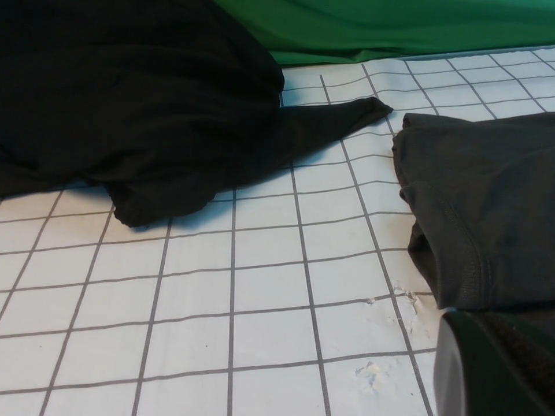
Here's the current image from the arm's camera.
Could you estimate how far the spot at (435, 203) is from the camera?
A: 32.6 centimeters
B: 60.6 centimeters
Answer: A
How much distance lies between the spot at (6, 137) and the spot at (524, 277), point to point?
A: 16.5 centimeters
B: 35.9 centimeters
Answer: B
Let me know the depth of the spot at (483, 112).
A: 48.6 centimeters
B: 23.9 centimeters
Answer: A
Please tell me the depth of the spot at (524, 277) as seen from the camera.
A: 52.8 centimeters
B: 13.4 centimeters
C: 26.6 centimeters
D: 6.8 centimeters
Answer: C
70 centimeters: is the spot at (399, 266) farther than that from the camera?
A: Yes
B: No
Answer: B
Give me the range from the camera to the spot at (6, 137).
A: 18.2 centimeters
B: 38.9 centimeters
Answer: B
